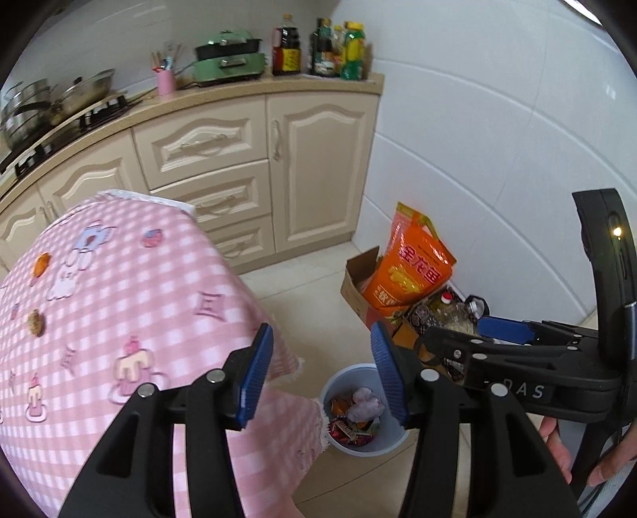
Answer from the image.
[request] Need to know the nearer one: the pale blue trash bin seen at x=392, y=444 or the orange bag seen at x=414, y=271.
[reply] pale blue trash bin
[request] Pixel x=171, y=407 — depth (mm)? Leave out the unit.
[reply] 62
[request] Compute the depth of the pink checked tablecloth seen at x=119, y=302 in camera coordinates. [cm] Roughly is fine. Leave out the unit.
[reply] 16
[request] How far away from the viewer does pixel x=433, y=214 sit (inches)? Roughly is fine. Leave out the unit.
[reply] 29
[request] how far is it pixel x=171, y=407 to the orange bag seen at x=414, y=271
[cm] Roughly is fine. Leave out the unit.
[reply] 81
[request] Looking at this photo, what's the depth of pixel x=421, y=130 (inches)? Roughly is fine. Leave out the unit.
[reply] 25
